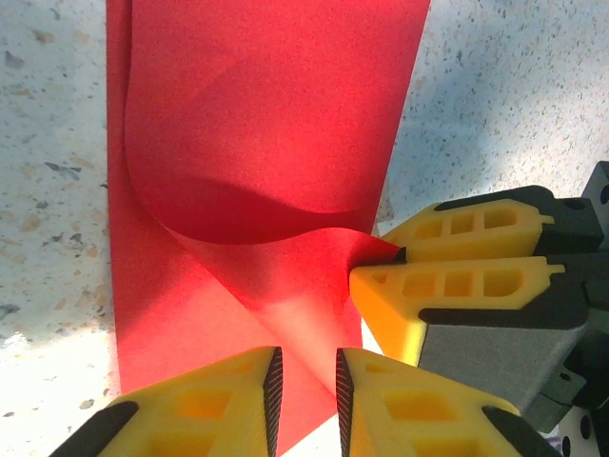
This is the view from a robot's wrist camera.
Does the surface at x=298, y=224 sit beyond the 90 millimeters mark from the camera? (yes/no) Yes.
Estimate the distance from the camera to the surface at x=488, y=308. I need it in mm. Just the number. 97
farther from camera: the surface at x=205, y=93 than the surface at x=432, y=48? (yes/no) No.
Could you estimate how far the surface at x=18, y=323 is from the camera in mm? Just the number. 86
